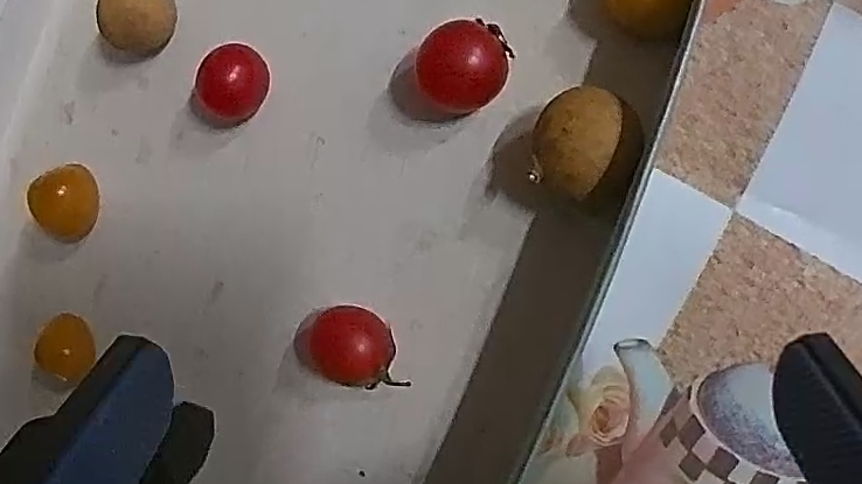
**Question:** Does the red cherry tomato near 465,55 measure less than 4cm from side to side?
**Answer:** yes

